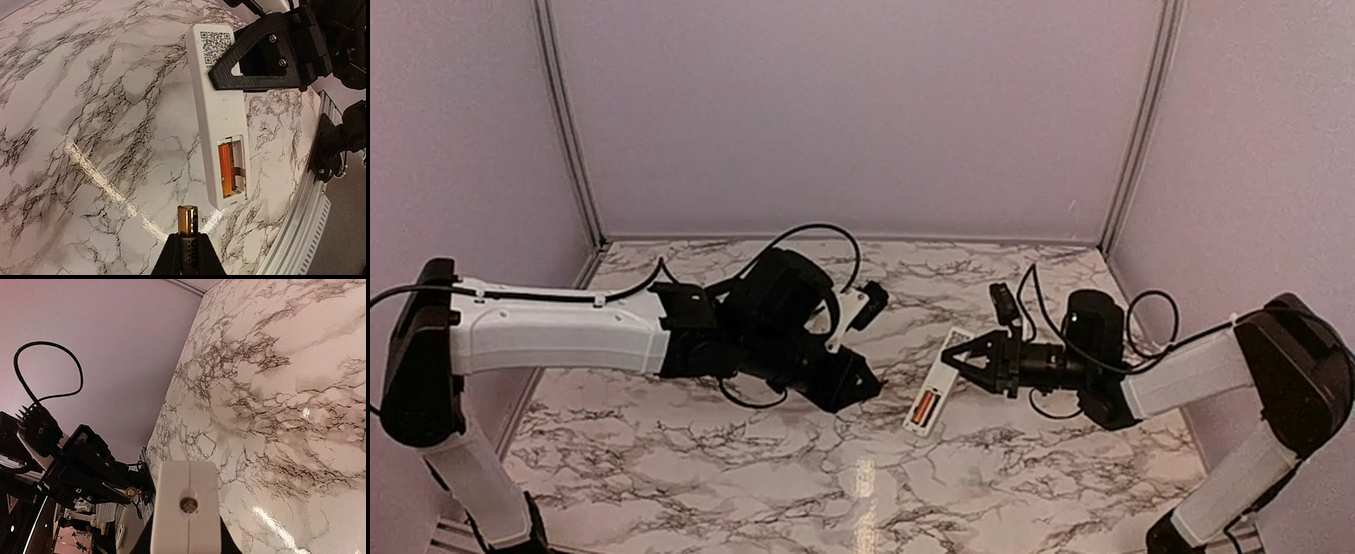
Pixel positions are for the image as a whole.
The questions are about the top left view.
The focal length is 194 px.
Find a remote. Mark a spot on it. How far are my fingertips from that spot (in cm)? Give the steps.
Where the fingertips would meet: pixel (188, 242), depth ≈ 9.3 cm
Remote: pixel (214, 103), depth ≈ 13.5 cm
Forward = object depth - fingertip depth = 13.5 - 9.3 = 4.2 cm
Right of the fingertips ≈ 1.9 cm
Down from the fingertips ≈ -8.0 cm
Distance = √(forward² + right² + down²) = √(4.2² + 1.9² + (-8.0)²) = 9.2 cm
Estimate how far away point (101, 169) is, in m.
0.23
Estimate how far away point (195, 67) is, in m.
0.13
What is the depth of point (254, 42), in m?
0.13
